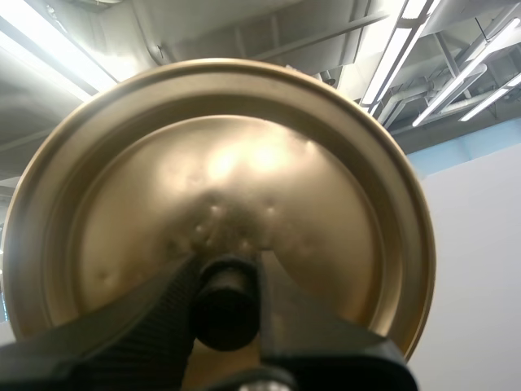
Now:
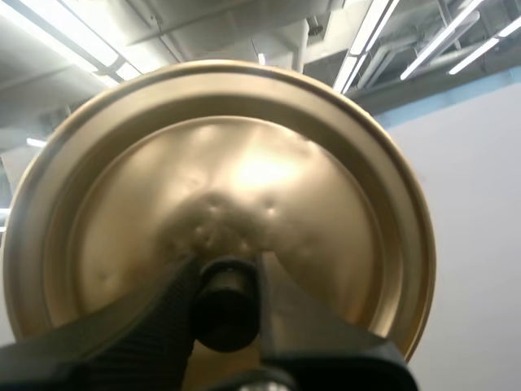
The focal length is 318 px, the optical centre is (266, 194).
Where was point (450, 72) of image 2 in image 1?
[462, 119]
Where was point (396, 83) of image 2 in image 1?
[409, 130]
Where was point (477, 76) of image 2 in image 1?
[489, 124]
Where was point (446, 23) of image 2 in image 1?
[454, 74]
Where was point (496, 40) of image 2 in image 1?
[506, 89]
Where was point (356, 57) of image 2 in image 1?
[368, 107]
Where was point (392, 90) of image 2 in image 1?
[405, 136]
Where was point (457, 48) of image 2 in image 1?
[467, 97]
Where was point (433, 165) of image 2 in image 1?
[450, 220]
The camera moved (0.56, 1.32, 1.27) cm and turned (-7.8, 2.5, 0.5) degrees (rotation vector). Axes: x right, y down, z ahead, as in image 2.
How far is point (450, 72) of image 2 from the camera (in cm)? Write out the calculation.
Same point in image 1: (462, 119)
Lens distortion: small
With the camera's turn undone = (462, 119) rotated by (7.8, -2.5, -0.5) degrees = (450, 72)
Disparity in x = 450 − 450 = 0 px, too small to triangulate
Depth ≈ 383.6 cm
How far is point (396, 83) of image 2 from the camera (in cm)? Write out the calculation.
Same point in image 1: (409, 130)
Lens distortion: small
With the camera's turn undone = (409, 130) rotated by (7.8, -2.5, -0.5) degrees = (397, 84)
Disparity in x = 397 − 396 = 1 px, too small to triangulate
Depth ≈ 390.7 cm
